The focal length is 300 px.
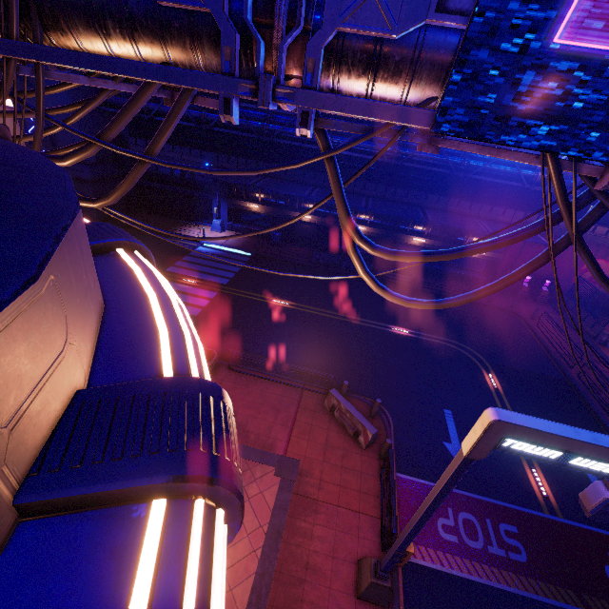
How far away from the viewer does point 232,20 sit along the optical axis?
4016 mm

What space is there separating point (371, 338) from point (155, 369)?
17615mm

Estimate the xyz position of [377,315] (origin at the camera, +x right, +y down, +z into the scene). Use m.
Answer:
(4.98, 0.75, 20.81)

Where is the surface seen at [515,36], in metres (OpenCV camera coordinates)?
(2.08, -2.64, 3.00)

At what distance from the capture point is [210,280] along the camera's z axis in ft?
70.6

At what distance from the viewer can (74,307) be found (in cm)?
143

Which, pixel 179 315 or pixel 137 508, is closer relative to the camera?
pixel 137 508

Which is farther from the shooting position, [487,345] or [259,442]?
[487,345]

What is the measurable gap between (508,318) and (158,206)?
33.0 m

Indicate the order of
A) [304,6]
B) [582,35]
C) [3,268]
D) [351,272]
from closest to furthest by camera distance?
1. [3,268]
2. [582,35]
3. [304,6]
4. [351,272]

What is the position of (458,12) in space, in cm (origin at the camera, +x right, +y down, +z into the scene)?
(168, -320, 334)

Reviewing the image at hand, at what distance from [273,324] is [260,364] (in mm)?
3576

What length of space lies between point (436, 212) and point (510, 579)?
2139 cm

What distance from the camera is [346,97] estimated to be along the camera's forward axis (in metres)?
3.79

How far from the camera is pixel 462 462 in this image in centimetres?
521

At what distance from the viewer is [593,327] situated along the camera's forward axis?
22141 mm

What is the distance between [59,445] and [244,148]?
28.5 meters

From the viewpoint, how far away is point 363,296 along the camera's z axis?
22.8 m

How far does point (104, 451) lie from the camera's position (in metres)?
1.15

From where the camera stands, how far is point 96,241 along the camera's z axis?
260cm

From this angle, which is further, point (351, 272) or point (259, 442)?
point (351, 272)

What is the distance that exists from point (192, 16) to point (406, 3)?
110 inches

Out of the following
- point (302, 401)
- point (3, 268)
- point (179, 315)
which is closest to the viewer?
point (3, 268)
